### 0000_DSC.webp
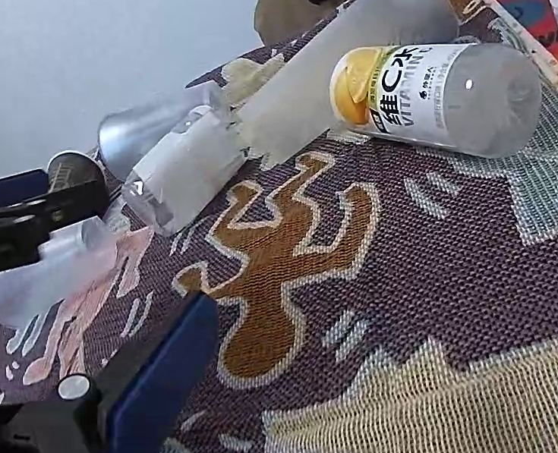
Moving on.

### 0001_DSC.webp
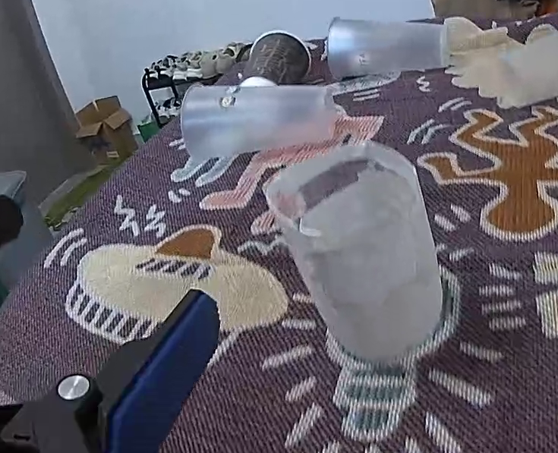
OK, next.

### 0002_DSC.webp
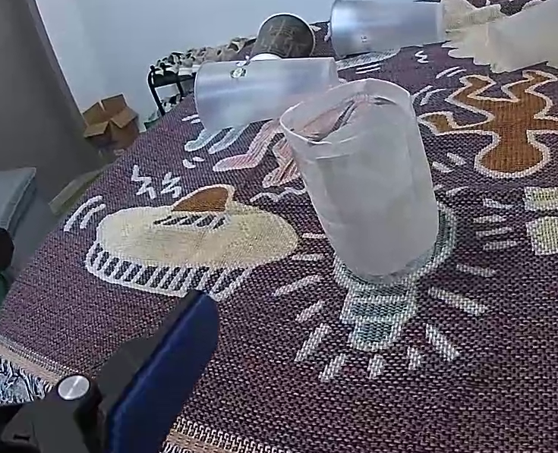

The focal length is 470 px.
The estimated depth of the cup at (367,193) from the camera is 22.5 cm.
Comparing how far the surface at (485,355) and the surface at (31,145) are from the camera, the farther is the surface at (31,145).
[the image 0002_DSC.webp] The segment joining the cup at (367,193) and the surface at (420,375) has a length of 9.4 cm.
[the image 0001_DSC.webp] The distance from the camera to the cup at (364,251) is 18.9 cm.
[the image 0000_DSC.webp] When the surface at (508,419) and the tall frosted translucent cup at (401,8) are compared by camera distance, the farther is the tall frosted translucent cup at (401,8).
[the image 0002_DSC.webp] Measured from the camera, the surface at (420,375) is 21.4 cm away.
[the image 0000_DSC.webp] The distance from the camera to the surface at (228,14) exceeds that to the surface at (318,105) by 133.7 cm.
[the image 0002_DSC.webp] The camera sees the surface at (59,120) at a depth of 270.3 cm.
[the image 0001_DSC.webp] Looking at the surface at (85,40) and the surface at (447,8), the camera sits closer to the surface at (447,8).
